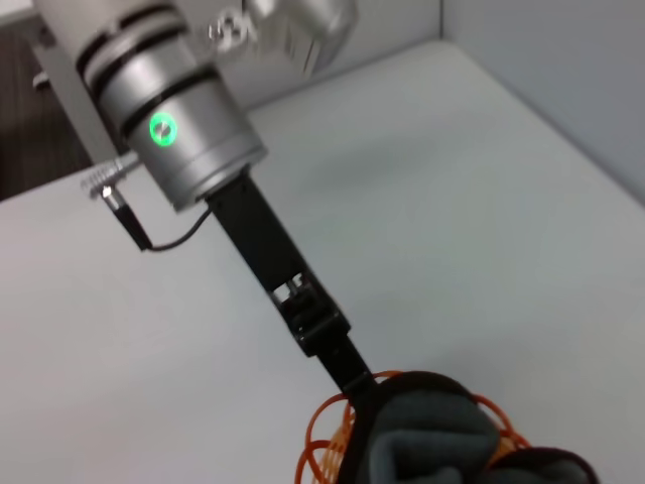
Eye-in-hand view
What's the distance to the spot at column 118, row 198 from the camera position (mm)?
271 mm
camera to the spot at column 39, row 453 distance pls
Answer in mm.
495 mm
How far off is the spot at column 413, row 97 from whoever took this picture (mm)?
668 mm
